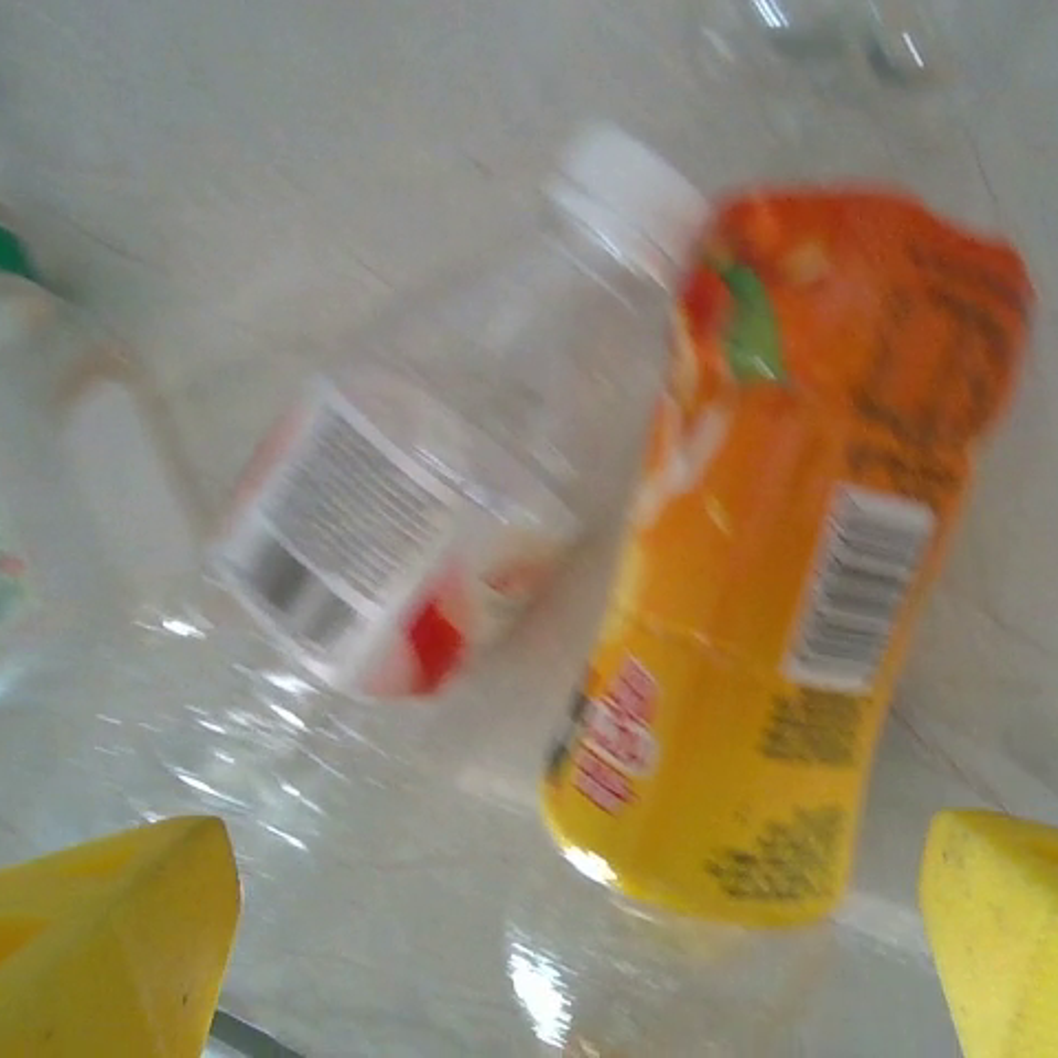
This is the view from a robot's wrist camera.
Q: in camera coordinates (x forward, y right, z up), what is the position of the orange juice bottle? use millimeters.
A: 134, 45, 31
